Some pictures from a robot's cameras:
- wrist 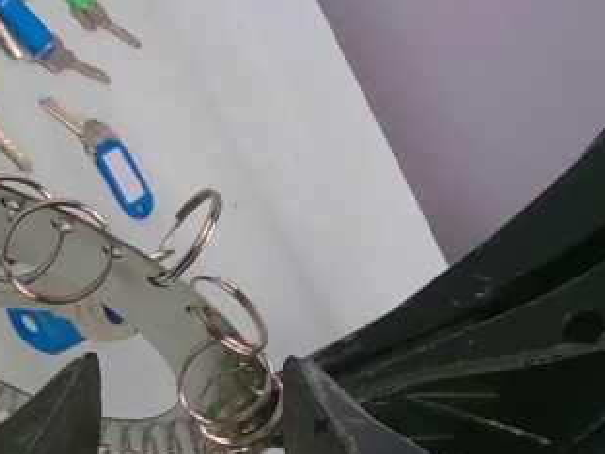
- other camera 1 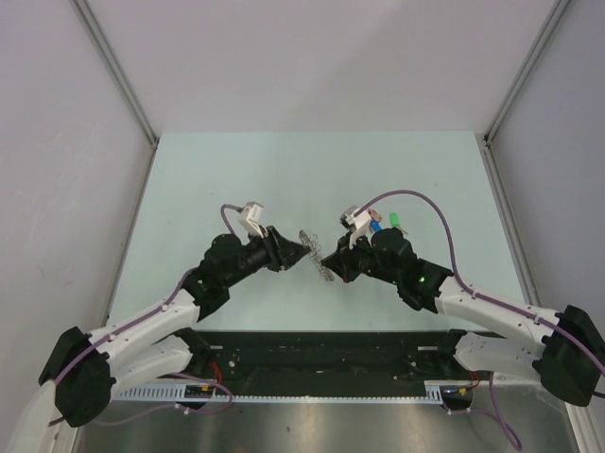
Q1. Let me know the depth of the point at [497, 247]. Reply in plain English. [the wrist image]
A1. Around 19.9 cm.

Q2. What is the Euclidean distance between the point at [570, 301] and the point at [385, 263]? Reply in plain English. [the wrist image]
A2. ~45.9 cm

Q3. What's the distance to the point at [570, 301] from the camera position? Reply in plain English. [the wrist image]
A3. Depth: 18.4 cm.

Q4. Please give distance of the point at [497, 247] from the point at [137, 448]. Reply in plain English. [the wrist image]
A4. Straight line: 10.7 cm.

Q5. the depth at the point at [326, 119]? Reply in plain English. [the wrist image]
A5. 65.0 cm.

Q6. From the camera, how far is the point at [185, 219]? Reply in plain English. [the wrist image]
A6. About 43.9 cm from the camera.

